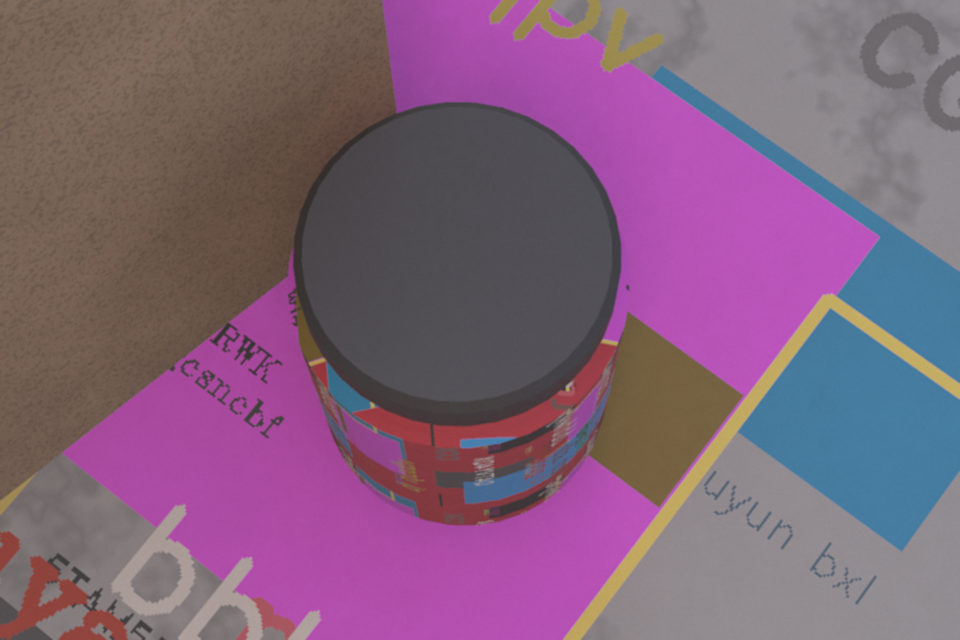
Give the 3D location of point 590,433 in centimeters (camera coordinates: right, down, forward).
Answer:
(2.6, 2.7, 45.6)

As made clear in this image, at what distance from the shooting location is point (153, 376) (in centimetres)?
49.6

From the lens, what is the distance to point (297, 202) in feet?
1.535

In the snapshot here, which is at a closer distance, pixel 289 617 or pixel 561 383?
pixel 561 383

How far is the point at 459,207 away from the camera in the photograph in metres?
0.389

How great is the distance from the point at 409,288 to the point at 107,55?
0.260 feet

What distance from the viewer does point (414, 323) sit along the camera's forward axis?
38.3cm

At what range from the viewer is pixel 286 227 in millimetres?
476

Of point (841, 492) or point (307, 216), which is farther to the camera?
point (841, 492)

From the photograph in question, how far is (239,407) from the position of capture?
497mm

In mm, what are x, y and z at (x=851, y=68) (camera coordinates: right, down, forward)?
(102, -69, 523)

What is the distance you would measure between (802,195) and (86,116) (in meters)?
0.224

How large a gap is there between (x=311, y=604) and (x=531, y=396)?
128 millimetres

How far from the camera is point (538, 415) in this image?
1.297 ft

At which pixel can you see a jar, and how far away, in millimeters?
[460,309], 383 millimeters

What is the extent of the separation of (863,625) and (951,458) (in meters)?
0.050

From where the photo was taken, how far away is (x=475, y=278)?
385 millimetres

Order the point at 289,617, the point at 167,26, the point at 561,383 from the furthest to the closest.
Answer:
the point at 289,617
the point at 561,383
the point at 167,26
